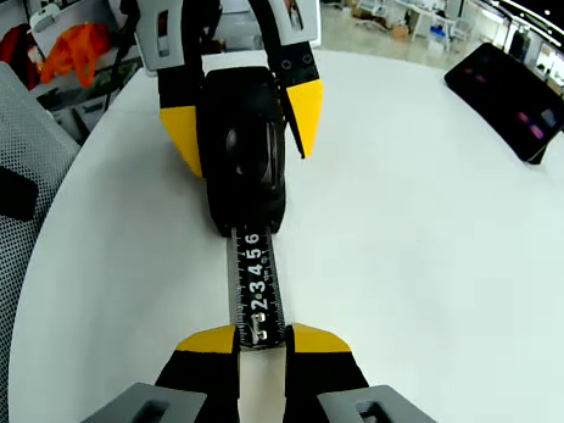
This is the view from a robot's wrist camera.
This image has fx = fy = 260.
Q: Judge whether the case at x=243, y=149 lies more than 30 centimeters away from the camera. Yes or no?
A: no
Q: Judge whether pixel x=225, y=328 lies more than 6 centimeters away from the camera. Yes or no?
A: yes
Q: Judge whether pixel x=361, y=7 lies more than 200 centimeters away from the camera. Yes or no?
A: yes
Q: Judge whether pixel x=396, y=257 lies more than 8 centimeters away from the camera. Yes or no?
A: yes
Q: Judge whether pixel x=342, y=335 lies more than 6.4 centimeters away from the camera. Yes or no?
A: yes
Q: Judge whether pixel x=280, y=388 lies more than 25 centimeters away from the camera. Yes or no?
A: no
